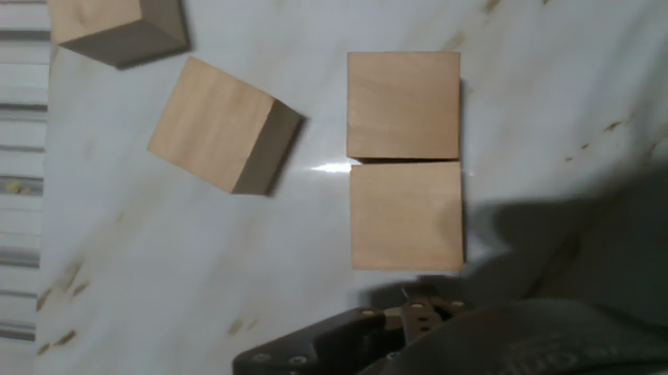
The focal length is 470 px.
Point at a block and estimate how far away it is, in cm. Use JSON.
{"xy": [402, 82], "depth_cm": 21.0}
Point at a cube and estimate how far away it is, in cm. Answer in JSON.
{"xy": [225, 125], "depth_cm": 22.2}
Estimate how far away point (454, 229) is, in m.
0.21
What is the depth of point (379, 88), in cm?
21.1
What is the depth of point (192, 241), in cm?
27.6
